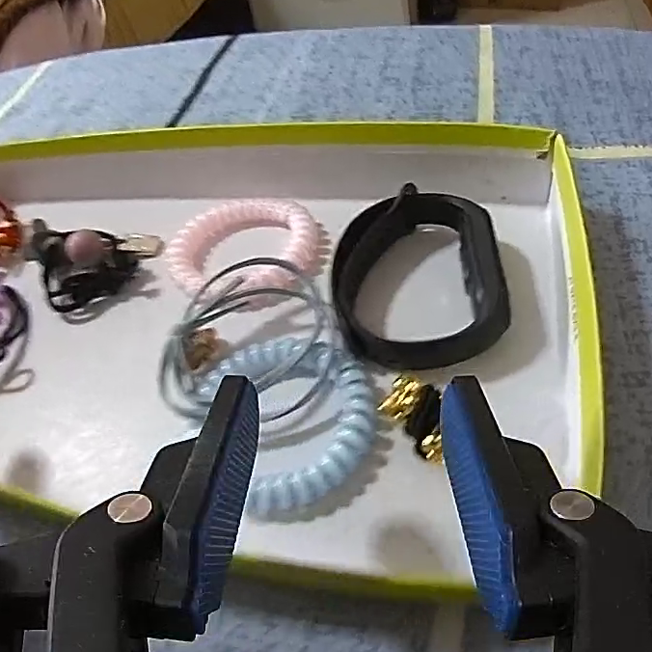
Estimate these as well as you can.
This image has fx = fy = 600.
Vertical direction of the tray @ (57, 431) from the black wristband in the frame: down
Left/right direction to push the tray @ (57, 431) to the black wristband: right.
